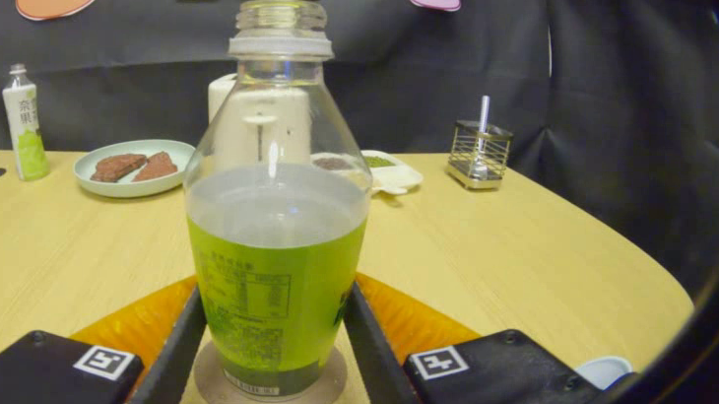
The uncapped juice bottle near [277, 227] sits 8.0 centimeters from the camera.
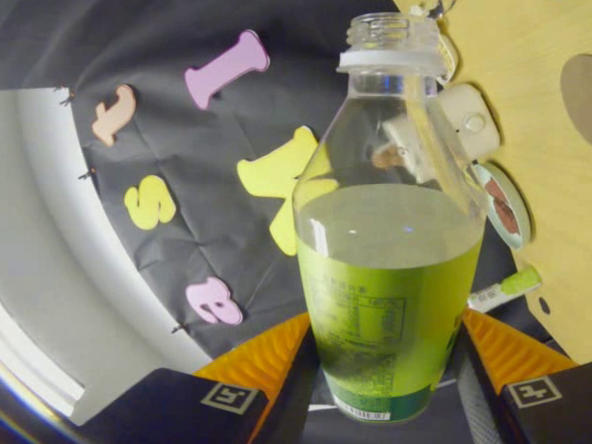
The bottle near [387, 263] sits 6.9 centimeters from the camera.
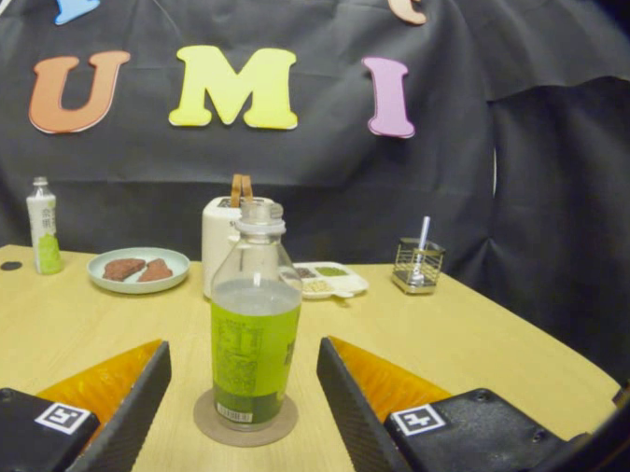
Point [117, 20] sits 47.8 centimeters from the camera.
